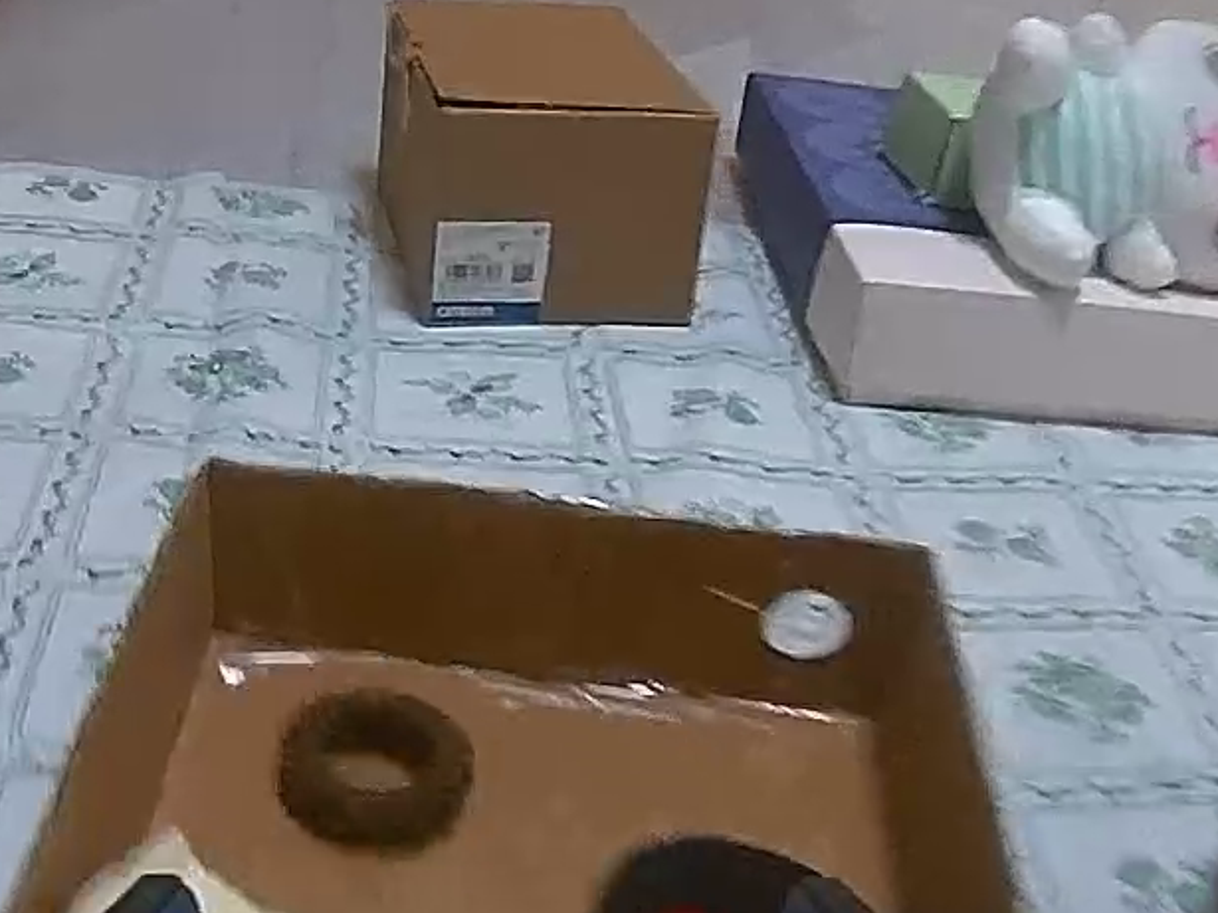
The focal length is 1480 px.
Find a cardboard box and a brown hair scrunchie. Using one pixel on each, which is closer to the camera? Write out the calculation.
Cardboard box: pixel (541, 137), depth ~ 58.8 cm
Brown hair scrunchie: pixel (410, 791), depth ~ 38.5 cm
Comparison: 38.5 < 58.8
Closer: brown hair scrunchie
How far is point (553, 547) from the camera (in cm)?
41.8
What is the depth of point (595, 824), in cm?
39.9
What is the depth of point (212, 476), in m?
0.411
